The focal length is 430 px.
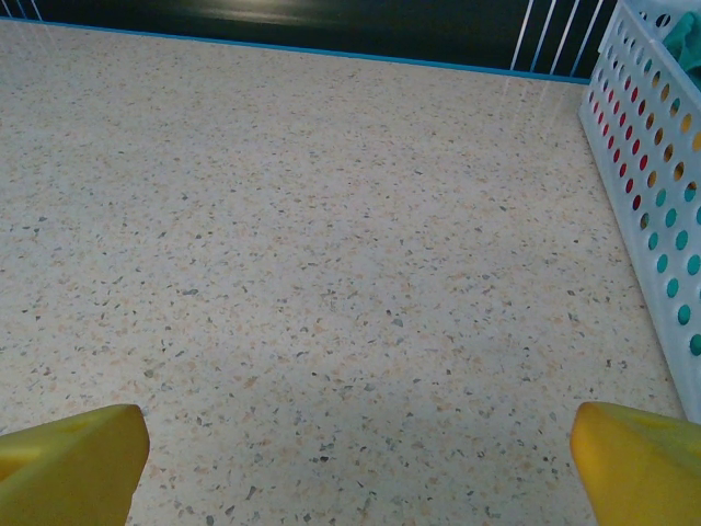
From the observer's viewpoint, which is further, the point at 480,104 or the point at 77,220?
the point at 480,104

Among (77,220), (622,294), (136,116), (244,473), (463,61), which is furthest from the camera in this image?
(463,61)

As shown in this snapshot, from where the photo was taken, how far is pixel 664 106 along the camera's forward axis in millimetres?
204

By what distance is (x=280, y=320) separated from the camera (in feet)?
0.65

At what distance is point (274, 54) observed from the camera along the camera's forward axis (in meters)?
0.39

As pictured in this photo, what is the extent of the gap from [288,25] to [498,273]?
34.0 cm

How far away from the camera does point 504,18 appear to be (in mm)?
378

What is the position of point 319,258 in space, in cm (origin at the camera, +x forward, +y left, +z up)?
(22.6, 1.7, 0.5)

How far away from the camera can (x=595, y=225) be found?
248 millimetres

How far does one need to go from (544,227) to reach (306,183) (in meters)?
0.14

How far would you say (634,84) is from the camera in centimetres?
23.6

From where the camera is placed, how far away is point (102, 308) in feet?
0.66

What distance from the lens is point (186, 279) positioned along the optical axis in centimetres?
21.4

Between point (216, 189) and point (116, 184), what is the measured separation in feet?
0.20

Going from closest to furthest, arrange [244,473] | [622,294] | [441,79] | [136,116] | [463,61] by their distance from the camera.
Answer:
[244,473] → [622,294] → [136,116] → [441,79] → [463,61]

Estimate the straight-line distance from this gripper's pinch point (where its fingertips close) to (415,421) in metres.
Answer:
0.08

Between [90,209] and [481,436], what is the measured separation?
9.41 inches

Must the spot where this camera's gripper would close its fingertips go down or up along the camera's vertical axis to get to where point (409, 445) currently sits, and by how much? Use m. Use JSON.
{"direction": "down", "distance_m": 0.033}

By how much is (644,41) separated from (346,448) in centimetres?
25.8

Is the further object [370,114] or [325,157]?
[370,114]

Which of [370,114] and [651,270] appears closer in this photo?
[651,270]

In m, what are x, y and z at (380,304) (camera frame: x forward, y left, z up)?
(0.207, -0.014, -0.018)

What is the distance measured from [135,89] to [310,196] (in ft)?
0.66

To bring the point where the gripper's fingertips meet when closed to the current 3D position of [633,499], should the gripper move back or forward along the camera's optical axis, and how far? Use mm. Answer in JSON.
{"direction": "back", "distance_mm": 18}

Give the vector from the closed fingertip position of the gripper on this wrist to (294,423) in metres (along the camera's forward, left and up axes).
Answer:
(0.074, 0.024, -0.026)

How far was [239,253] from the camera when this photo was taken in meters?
0.23

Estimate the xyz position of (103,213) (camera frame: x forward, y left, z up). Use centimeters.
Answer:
(24.5, 14.3, 3.1)
